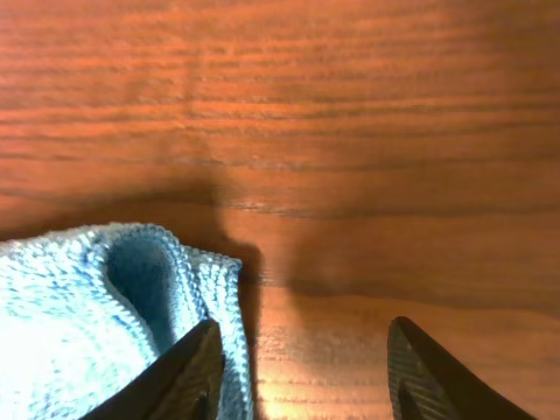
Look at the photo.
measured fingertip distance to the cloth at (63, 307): 8.2 centimeters
